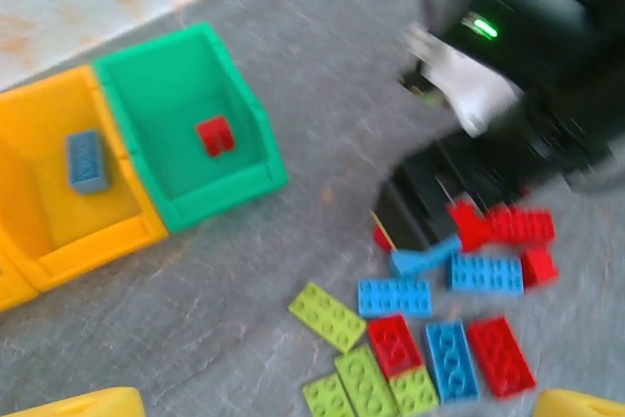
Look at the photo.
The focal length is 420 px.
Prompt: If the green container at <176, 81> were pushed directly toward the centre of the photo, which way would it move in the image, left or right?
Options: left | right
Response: right

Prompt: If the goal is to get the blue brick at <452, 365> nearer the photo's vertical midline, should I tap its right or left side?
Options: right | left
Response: right

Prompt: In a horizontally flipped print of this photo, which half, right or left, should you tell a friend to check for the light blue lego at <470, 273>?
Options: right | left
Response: left

